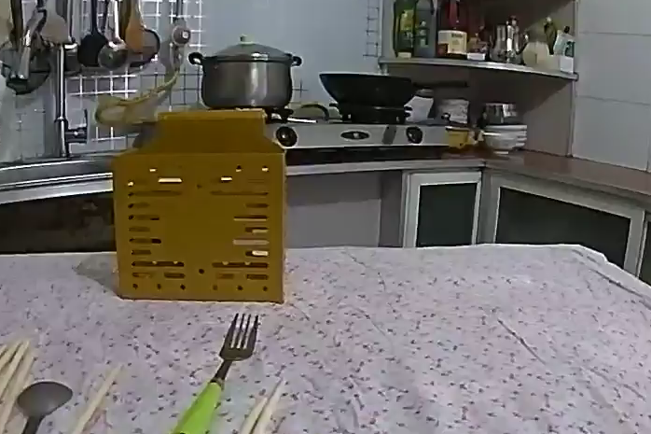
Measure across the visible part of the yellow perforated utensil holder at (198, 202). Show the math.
Actual span ≈ 15.1 cm
Edges: (114, 206), (284, 206)
Apparent span = 284 - 114 = 170 px
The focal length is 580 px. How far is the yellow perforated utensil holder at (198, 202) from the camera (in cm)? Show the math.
Distance from the camera = focal length · actual span / apparent span = 580 · 15.1 / 170 = 51.5 cm
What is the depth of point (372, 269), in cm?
58.6
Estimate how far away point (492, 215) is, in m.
1.669
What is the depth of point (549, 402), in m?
0.334
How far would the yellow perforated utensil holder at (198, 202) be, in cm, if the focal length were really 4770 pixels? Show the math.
Distance from the camera = focal length · actual span / apparent span = 4770 · 15.1 / 170 = 423.7 cm
